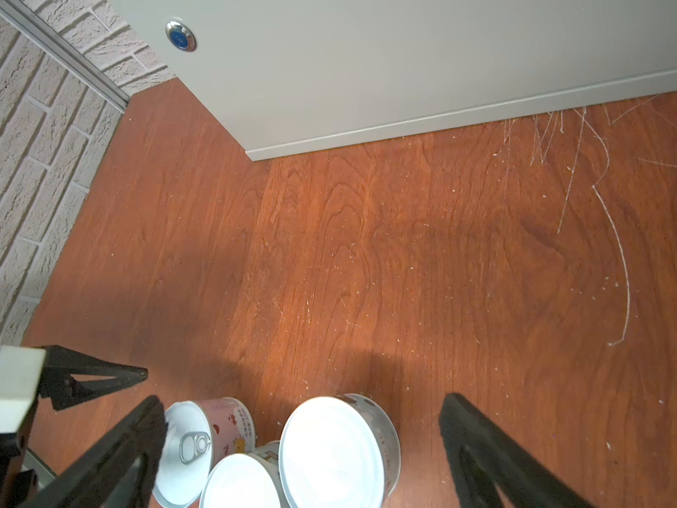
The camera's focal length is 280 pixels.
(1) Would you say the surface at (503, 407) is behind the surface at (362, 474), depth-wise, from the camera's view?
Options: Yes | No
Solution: Yes
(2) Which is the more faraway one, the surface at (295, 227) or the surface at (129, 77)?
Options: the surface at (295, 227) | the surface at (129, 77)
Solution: the surface at (129, 77)
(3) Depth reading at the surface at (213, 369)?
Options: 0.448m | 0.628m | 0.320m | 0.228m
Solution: 0.320m
